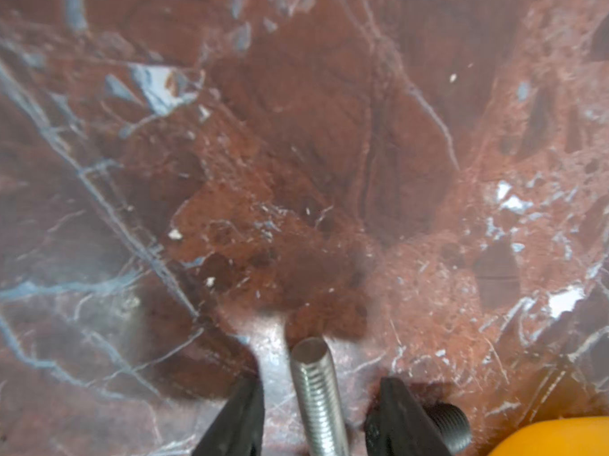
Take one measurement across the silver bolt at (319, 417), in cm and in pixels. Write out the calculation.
True size ≈ 1.3 cm
Edge pixels: (303, 422), (341, 412)
Size in the image = √((341 − 303)² + (422 − 412)²) = 39 px
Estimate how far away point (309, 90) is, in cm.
7.7
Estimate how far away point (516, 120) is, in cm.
9.9
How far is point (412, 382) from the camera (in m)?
0.122
